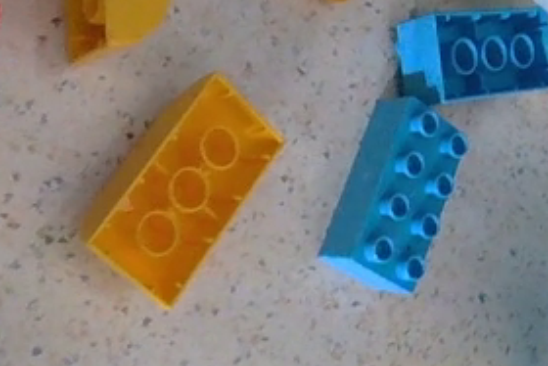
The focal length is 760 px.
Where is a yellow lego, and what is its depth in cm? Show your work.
Location: (182, 183)
Opposite edges: (120, 271), (243, 99)
Size in the image = sqrt((243 - 120)^2 + (271 - 99)^2) = 211 px
Physical size ≈ 6.3 cm
Depth = focal length * physical size / size in the image = 760 * 6.3 / 211 = 22.7 cm
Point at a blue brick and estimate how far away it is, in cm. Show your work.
Location: (400, 183)
Opposite edges: (349, 176), (443, 210)
Size in the image = sqrt((443 - 349)^2 + (210 - 176)^2) = 100 px
Physical size ≈ 3.7 cm
Depth = focal length * physical size / size in the image = 760 * 3.7 / 100 = 28.1 cm
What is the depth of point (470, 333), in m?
0.32
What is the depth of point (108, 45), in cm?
19.4
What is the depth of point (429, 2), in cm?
29.4
